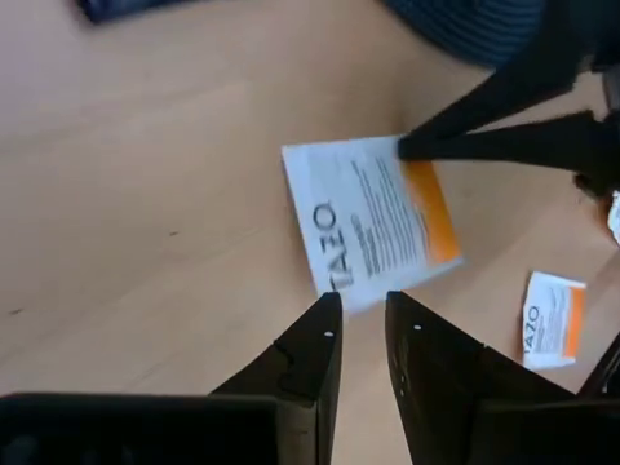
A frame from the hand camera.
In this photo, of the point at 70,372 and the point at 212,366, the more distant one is the point at 212,366.
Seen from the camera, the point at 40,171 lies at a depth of 112 mm.
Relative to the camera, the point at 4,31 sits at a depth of 104 mm.
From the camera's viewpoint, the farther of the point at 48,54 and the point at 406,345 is the point at 48,54.
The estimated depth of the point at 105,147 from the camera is 120 mm.
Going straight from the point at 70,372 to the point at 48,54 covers 89 mm.
